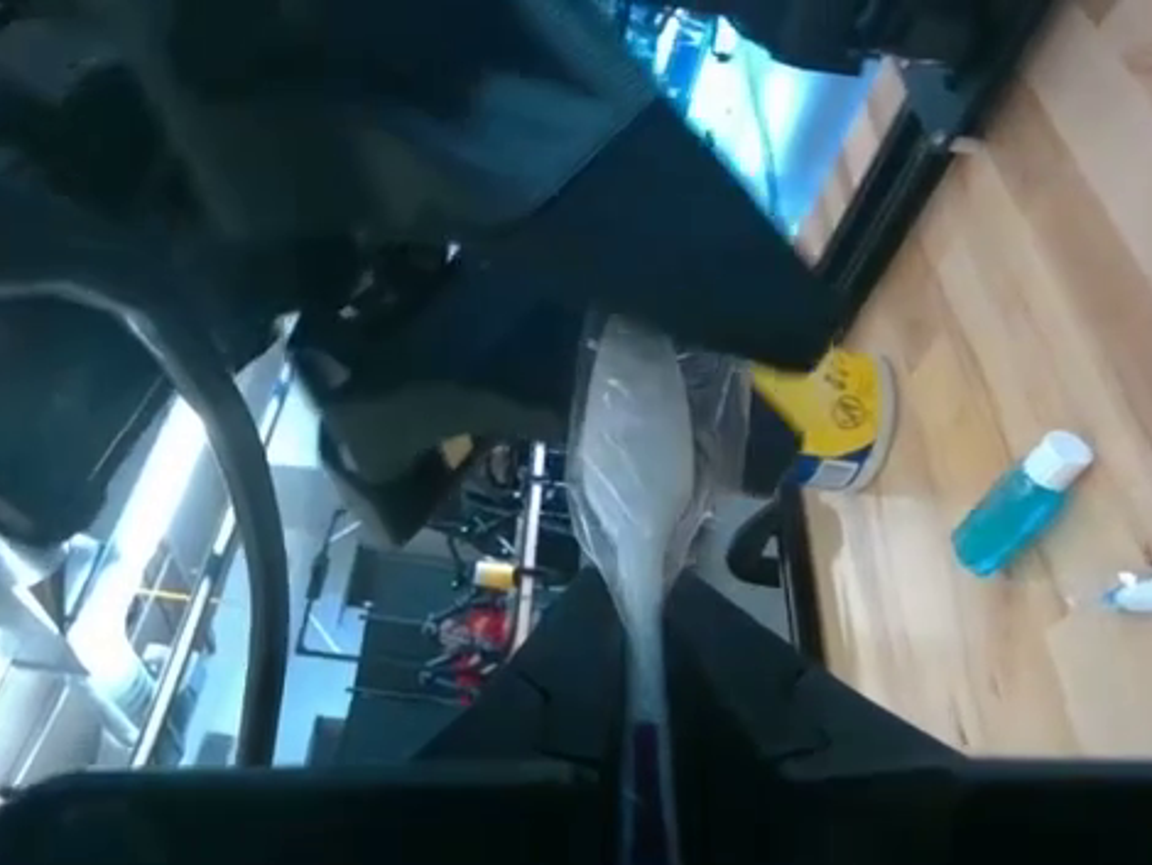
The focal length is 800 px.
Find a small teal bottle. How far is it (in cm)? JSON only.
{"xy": [1018, 506], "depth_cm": 39.6}
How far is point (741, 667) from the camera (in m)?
0.07
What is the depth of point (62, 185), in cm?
11.0
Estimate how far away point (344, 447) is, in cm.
14.9
